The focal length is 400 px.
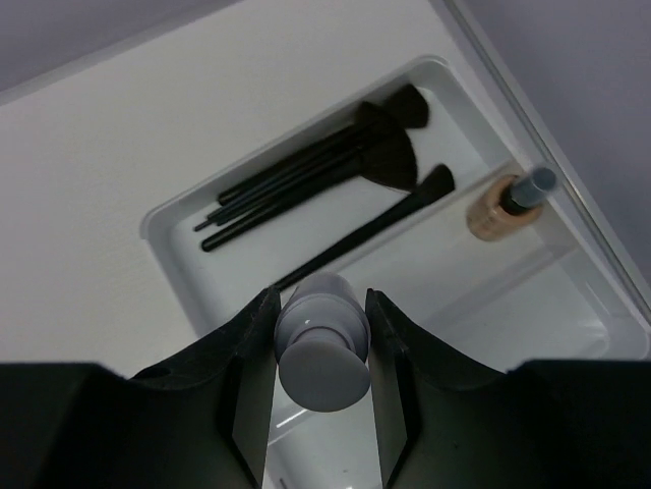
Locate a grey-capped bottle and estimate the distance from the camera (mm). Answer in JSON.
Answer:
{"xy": [322, 346], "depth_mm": 98}

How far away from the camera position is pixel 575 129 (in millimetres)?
336

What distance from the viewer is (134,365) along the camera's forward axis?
30.5 centimetres

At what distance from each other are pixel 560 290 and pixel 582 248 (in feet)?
0.15

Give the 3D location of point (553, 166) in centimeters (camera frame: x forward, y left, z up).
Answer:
(34.2, -19.9, 6.6)

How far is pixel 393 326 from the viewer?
10.2 cm

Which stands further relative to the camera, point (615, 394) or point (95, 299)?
point (95, 299)

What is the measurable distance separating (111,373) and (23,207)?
0.38 m

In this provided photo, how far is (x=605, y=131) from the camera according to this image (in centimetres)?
31.3

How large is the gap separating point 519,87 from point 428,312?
22.6 centimetres

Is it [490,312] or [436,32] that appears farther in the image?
[436,32]

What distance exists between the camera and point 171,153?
1.114 feet

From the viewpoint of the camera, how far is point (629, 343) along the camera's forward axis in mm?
271

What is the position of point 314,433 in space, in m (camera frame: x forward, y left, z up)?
(0.288, 0.005, -0.138)

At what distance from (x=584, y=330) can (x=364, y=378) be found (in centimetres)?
27.1

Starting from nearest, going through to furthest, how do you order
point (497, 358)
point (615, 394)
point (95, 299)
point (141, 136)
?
1. point (615, 394)
2. point (497, 358)
3. point (95, 299)
4. point (141, 136)

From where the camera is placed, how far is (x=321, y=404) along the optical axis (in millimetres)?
100

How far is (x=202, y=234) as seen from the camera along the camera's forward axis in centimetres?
31.9
